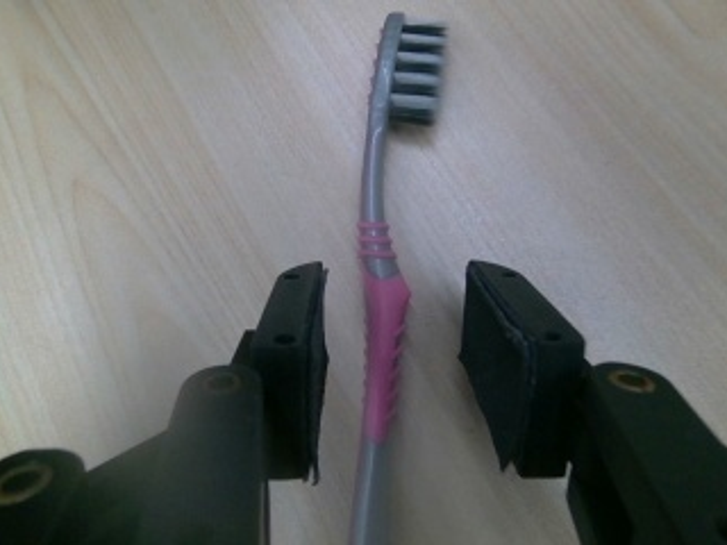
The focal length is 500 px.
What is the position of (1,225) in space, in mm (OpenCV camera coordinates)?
(-105, -14, 139)

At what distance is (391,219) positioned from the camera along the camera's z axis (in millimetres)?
129

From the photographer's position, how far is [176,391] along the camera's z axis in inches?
5.06

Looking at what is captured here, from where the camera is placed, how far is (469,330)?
0.096 metres

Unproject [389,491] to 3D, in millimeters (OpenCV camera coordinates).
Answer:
(6, 53, 119)

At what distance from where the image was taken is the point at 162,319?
0.131 metres

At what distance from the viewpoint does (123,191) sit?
138mm

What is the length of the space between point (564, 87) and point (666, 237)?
0.150 feet

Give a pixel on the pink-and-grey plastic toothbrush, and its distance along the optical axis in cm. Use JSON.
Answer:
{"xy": [380, 330], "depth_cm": 11.4}

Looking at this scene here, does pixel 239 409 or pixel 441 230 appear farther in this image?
pixel 441 230

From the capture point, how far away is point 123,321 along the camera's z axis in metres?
0.132

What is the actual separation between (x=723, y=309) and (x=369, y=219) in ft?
0.284

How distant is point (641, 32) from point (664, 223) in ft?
0.167

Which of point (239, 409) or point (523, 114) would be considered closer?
point (239, 409)

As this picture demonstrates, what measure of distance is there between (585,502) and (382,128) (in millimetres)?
91

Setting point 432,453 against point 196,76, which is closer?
point 432,453

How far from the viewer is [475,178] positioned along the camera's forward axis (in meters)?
0.129

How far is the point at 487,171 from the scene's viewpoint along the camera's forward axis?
12.8 cm
